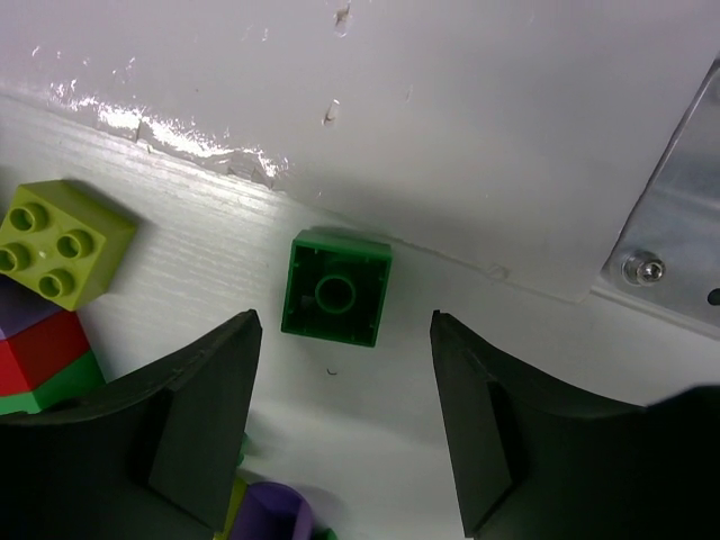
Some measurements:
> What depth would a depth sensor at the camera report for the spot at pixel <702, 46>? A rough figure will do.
Roughly 129 mm.
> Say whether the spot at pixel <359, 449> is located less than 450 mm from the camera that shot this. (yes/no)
Yes
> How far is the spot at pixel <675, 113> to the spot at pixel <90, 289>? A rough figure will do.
My estimate is 200 mm.
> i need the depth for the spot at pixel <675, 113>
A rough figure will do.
The spot at pixel <675, 113> sits about 134 mm away.
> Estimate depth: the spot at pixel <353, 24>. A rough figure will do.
132 mm.
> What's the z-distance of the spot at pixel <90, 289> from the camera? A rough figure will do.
It's 153 mm away.
